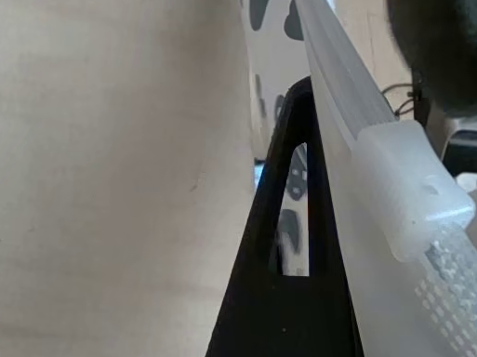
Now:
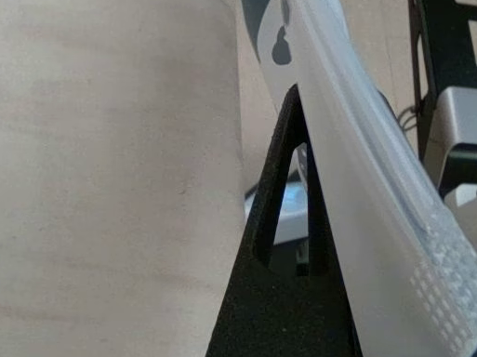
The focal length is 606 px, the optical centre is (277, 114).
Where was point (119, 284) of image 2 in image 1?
[122, 294]
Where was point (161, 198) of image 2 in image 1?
[168, 194]
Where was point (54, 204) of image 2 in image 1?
[45, 201]
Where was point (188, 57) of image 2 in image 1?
[197, 32]
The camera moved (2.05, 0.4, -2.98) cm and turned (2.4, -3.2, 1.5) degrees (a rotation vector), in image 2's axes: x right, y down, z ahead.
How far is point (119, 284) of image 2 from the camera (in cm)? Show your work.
In image 1: (122, 294)
Lens distortion: small
Corrected for the turn = (122, 294) rotated by (-2.4, 3.2, -1.5) degrees = (161, 323)
Disparity in x = 161 - 119 = 42 px
Pixels from centre = 161 - 277 = -116 px
Depth = (focal length · move right - pixels from centre · move ahead) / disparity = (606 · 2.05 - (-116) · (-2.98)) / 42 = (1242.3 - 345.68) / 42 = 896.62 / 42 = 21.3 cm
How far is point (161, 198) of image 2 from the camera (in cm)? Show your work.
In image 1: (168, 194)
Lens distortion: small
Corrected for the turn = (168, 194) rotated by (-2.4, 3.2, -1.5) degrees = (204, 222)
Disparity in x = 204 - 161 = 43 px
Pixels from centre = 204 - 277 = -73 px
Depth = (focal length · move right - pixels from centre · move ahead) / disparity = (606 · 2.05 - (-73) · (-2.98)) / 43 = (1242.3 - 217.54) / 43 = 1024.76 / 43 = 23.8 cm
